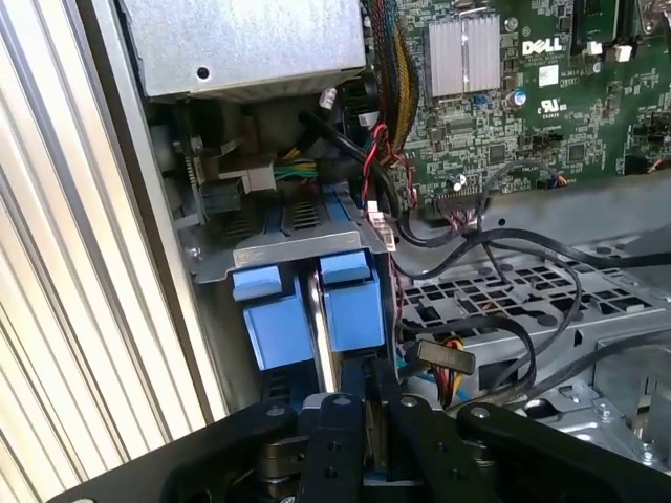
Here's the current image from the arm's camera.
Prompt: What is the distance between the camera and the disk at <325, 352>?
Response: It's roughly 160 millimeters from the lens.

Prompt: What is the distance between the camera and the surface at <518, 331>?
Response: It's roughly 229 millimeters from the lens.

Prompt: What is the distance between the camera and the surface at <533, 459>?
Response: It's roughly 90 millimeters from the lens.

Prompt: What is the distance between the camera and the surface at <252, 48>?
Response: It's roughly 112 millimeters from the lens.

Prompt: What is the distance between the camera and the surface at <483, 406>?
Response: It's roughly 107 millimeters from the lens.

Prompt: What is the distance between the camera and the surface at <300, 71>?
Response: It's roughly 115 millimeters from the lens.

